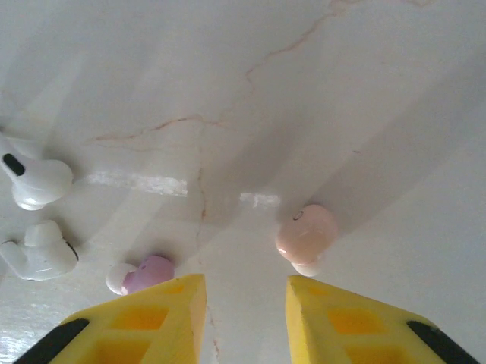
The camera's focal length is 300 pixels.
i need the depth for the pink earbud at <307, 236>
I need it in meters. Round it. about 0.10 m
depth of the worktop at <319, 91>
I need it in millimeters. about 86 mm
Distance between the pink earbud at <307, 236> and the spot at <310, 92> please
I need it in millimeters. about 48 mm
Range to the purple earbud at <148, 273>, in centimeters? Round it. about 11 cm
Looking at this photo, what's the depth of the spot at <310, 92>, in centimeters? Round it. about 9 cm
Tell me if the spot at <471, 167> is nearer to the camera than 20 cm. yes
